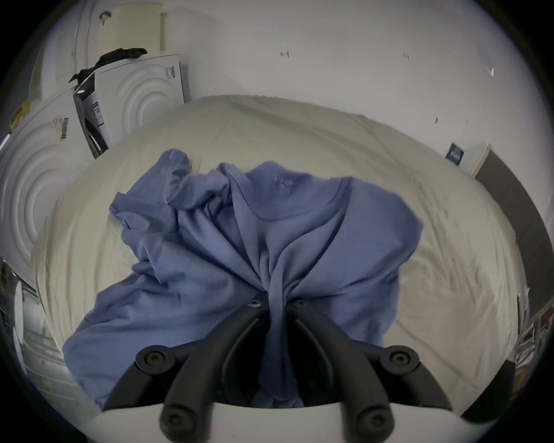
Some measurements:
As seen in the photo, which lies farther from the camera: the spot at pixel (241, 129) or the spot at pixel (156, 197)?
spot at pixel (241, 129)

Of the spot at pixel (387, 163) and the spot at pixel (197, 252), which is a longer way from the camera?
spot at pixel (387, 163)

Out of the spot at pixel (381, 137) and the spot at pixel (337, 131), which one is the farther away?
spot at pixel (381, 137)

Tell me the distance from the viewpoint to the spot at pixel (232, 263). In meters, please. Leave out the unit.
0.125

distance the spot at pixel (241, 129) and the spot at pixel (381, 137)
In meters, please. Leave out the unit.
0.441

